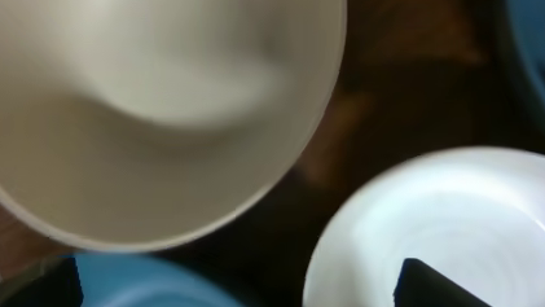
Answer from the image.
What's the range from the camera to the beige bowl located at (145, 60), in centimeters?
21.1 centimeters from the camera.
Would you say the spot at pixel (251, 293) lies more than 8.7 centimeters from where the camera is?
yes
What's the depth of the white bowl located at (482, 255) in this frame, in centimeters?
Approximately 18.5 centimeters.
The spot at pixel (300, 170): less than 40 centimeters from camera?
yes
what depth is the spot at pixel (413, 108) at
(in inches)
Estimated at 7.4 inches.
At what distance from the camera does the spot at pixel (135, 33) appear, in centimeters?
About 20.9 centimeters.
